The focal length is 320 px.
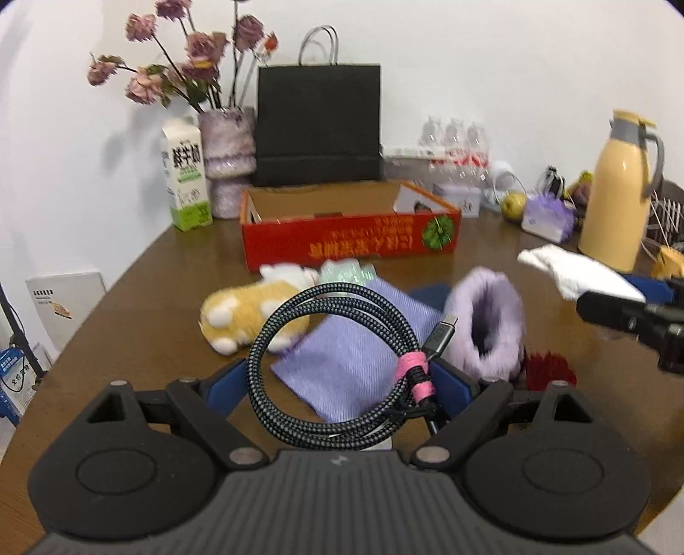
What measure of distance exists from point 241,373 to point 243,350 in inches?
6.40

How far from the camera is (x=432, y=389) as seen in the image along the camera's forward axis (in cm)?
12.3

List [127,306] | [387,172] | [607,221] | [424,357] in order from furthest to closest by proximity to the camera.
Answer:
1. [387,172]
2. [607,221]
3. [127,306]
4. [424,357]

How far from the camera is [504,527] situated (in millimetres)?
36

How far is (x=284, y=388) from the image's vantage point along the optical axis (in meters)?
0.25

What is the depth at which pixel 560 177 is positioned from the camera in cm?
78.2

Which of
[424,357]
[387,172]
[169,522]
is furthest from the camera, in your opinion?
[387,172]

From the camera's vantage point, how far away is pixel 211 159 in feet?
1.89

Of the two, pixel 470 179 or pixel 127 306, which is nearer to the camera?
pixel 127 306

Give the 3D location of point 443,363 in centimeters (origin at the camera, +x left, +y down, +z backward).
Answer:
(-4.5, 3.4, -13.0)

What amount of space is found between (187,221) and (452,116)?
67.4 centimetres

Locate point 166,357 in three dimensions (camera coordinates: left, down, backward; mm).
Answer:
(173, 72, -277)

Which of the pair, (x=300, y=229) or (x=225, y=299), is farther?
(x=300, y=229)

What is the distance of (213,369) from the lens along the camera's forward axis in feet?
0.88

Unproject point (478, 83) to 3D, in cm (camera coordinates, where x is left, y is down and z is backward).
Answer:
(-35.6, -52.1, -64.6)

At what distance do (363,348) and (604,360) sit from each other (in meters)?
0.27

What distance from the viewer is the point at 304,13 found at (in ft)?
1.76

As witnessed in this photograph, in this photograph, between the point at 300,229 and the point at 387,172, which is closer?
the point at 300,229

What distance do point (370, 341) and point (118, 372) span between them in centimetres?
24.9

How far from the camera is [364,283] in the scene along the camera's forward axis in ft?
1.04

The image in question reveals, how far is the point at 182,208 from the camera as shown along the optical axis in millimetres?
577

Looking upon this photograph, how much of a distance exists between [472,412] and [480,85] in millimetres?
859

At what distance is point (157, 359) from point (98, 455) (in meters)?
0.26
